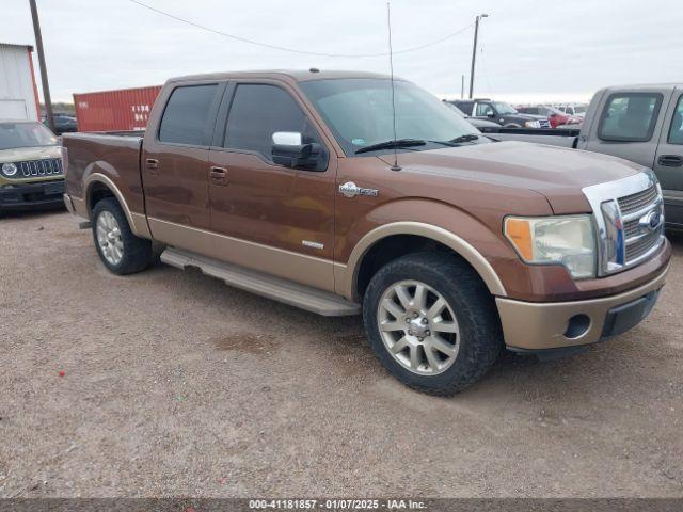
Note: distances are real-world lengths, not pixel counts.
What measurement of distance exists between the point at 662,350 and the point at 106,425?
3.69 metres

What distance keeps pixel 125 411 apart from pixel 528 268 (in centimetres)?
241

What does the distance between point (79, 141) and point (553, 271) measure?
5135mm

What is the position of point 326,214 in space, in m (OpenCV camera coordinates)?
(-0.10, -0.27, 3.72)

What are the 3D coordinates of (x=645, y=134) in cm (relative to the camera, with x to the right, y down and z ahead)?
(343, -137, 642)

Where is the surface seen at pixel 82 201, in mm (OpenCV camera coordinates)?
(-2780, -590, 6105)

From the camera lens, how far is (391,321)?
139 inches

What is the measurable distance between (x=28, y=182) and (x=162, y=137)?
538 cm

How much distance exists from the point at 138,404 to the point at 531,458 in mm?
2248

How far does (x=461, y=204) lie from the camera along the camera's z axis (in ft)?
10.1

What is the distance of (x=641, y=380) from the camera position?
361 centimetres

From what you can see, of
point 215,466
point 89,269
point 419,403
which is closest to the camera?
point 215,466

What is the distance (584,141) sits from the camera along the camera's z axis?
6859mm

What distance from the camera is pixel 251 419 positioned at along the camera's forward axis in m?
3.24

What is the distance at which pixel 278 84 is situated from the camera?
4156 mm

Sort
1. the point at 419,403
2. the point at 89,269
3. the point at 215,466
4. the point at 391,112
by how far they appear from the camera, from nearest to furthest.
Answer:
the point at 215,466, the point at 419,403, the point at 391,112, the point at 89,269

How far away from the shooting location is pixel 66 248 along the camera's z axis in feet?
23.8

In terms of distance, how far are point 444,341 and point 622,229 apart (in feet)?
3.73

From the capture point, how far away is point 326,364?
3.92m

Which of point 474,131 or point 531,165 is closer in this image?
point 531,165

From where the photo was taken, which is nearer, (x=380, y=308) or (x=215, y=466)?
(x=215, y=466)

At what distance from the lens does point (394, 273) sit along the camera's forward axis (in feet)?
11.2

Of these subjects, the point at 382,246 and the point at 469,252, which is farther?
the point at 382,246
